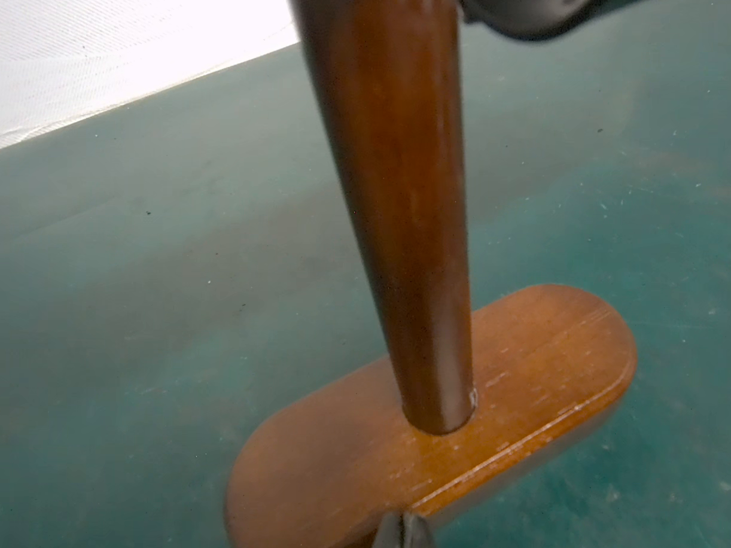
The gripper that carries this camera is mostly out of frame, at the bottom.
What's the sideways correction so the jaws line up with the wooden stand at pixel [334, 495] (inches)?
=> Roughly 0.7in to the left for the wooden stand at pixel [334, 495].
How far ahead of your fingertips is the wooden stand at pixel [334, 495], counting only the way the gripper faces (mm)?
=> About 9mm, forward only.
